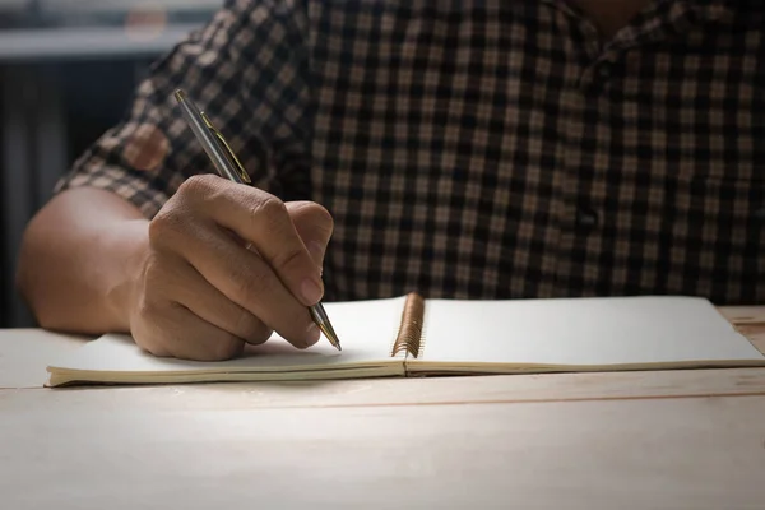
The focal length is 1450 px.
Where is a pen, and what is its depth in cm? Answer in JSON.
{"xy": [239, 176], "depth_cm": 60.1}
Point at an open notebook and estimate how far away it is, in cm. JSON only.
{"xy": [455, 344], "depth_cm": 57.7}
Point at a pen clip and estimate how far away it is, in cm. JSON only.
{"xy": [227, 149], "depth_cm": 60.7}
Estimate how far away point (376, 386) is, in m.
0.545
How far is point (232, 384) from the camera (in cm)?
55.1
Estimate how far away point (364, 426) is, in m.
0.504
